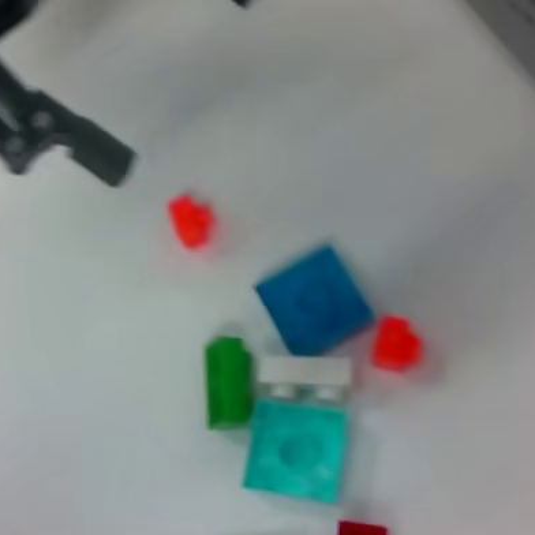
1. Relative to the blue block at pixel <315, 299>, is the teal block at pixel <295, 448> up or down in the image?
A: down
B: up
A
2. Is the blue block at pixel <315, 299> less than 5.9 cm wide from edge to edge?
A: No
B: Yes
B
